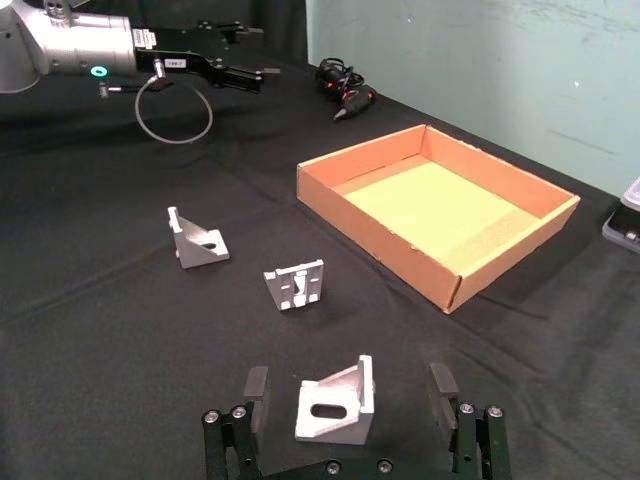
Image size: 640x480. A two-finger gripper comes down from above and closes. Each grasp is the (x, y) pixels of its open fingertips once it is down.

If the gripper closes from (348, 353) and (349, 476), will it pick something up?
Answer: Yes

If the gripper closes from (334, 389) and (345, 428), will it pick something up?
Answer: No

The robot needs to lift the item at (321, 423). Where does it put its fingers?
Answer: [[330, 372], [350, 451]]

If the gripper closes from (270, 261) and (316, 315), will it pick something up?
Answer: Yes

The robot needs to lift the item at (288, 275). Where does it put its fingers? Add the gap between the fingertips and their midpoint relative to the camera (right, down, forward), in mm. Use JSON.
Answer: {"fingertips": [[257, 298], [332, 294]], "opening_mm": 56, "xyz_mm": [-18, 41, 292]}

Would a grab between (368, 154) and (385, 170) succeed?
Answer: Yes

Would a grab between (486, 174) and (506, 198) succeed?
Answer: No

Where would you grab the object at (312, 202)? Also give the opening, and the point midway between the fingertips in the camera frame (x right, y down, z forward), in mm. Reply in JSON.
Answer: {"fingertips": [[500, 242], [542, 265]], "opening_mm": 41, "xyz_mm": [182, 12, 354]}

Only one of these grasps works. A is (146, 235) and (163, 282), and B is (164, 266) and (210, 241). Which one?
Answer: B

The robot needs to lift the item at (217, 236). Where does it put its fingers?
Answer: [[154, 243], [236, 251]]

